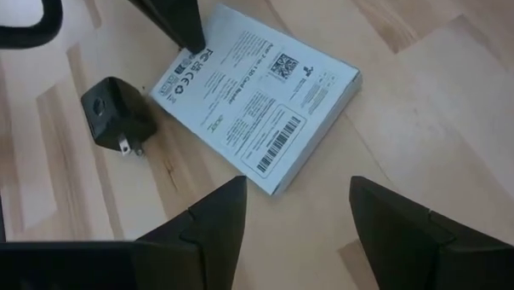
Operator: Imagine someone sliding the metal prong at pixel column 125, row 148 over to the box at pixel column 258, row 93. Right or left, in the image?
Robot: Right
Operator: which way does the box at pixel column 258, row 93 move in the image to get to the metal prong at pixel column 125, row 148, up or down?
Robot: Down
